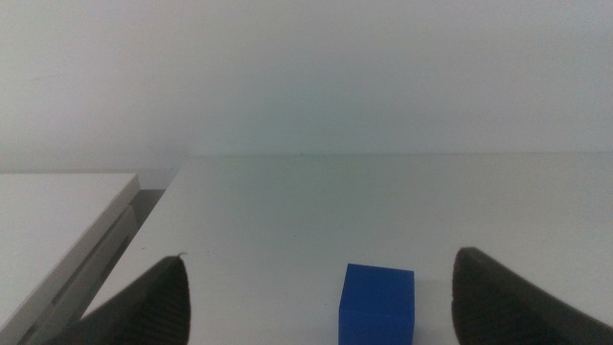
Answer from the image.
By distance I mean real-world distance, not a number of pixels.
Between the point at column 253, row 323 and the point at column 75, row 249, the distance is 22.9 centimeters.
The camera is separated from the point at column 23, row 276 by 41.1 centimeters.
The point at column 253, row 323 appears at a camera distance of 35.3 centimeters.
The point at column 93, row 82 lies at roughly 60.4 centimeters from the camera.
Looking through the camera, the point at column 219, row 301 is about 37.6 centimeters away.
